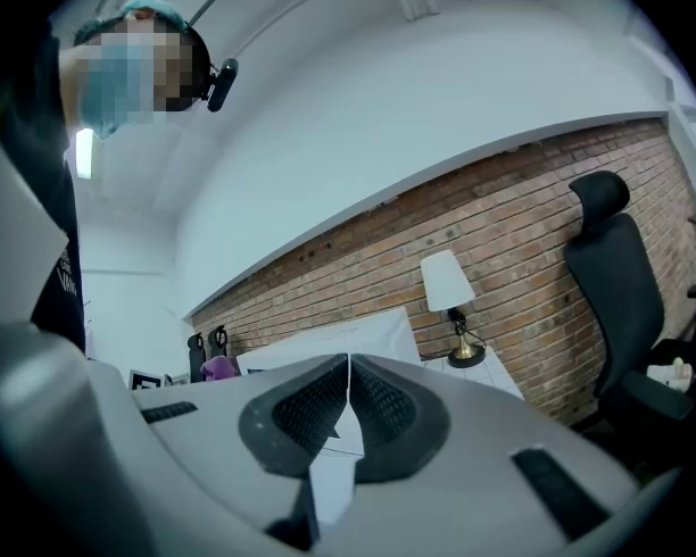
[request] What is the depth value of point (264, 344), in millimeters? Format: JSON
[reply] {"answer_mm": 1110}
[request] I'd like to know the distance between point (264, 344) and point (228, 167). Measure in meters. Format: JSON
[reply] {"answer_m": 1.539}
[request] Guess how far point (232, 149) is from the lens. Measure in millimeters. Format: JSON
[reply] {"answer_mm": 1173}
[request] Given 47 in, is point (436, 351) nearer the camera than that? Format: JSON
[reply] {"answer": true}
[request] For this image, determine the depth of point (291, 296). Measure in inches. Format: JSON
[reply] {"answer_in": 38.5}
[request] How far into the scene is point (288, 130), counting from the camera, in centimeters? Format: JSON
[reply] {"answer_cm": 83.3}
